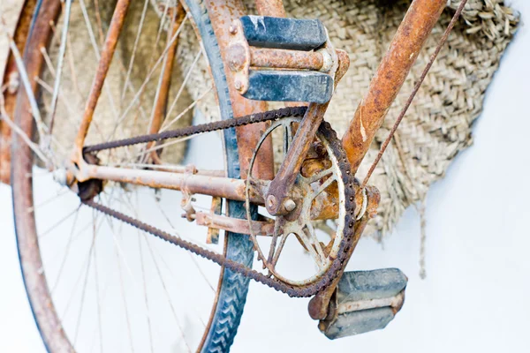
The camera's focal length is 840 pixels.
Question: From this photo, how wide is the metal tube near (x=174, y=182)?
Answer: The metal tube near (x=174, y=182): about 2.1cm.

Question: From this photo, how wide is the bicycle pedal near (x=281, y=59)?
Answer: The bicycle pedal near (x=281, y=59): about 8.3cm.

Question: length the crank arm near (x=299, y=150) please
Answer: It's 19.2cm long.

